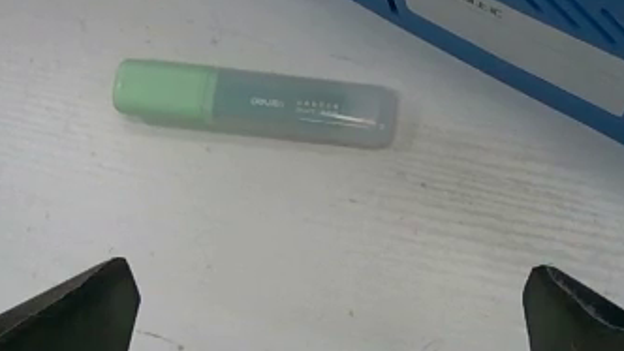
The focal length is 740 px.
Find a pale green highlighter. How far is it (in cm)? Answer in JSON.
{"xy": [256, 102], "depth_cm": 29.4}
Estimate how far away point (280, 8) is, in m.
0.31
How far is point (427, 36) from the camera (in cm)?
29.3
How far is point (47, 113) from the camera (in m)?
0.33
